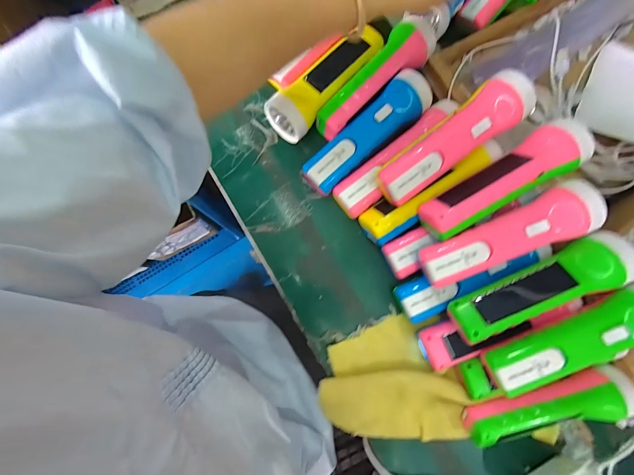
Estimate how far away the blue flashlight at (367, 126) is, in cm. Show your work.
Opposite edges: (313, 188), (425, 79)
True size ≈ 18.1 cm
Size in the image = √((425 - 313)² + (188 - 79)²) = 156 px
Focal length ≈ 290 px
Distance from the camera = focal length × true size / size in the image = 290 × 18.1 / 156 = 33.6 cm
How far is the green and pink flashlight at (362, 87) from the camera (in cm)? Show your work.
Opposite edges: (321, 134), (430, 24)
True size ≈ 17.8 cm
Size in the image = √((430 - 321)² + (134 - 24)²) = 155 px
Distance from the camera = focal length × true size / size in the image = 290 × 17.8 / 155 = 33.3 cm
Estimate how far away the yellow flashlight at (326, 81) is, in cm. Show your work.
Opposite edges: (373, 25), (277, 135)
True size ≈ 17.1 cm
Size in the image = √((373 - 277)² + (135 - 25)²) = 146 px
Distance from the camera = focal length × true size / size in the image = 290 × 17.1 / 146 = 34.0 cm
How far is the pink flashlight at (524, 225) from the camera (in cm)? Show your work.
Opposite edges: (422, 268), (603, 196)
True size ≈ 19.1 cm
Size in the image = √((603 - 422)² + (268 - 196)²) = 195 px
Distance from the camera = focal length × true size / size in the image = 290 × 19.1 / 195 = 28.4 cm
